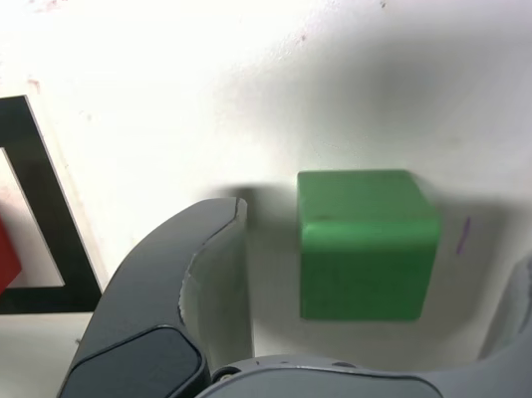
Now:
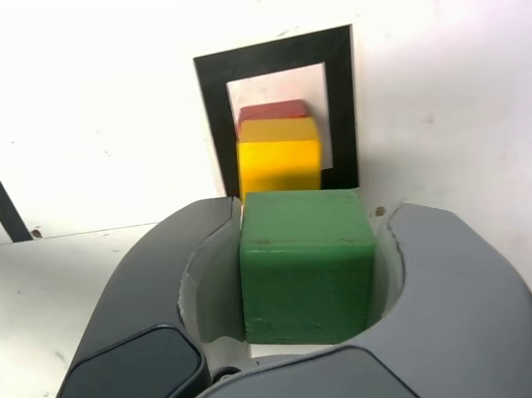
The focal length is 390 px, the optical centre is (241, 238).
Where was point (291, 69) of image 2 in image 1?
out of view
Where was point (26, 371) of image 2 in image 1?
out of view
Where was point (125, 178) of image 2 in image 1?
out of view
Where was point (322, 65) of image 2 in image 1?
[1, 150]
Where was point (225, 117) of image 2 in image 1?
out of view
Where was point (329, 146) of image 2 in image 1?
[51, 259]
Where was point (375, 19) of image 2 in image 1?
[61, 91]
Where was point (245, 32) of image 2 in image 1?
out of view
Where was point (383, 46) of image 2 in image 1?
[85, 132]
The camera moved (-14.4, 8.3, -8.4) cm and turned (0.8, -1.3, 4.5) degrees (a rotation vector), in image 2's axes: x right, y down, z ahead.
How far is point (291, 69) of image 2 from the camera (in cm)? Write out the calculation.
Match in image 1: out of view, so can't triangulate
Depth by eye ~ 24.3 cm
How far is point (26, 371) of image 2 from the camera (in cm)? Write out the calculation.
Match in image 1: out of view, so can't triangulate
Depth by eye ~ 41.8 cm
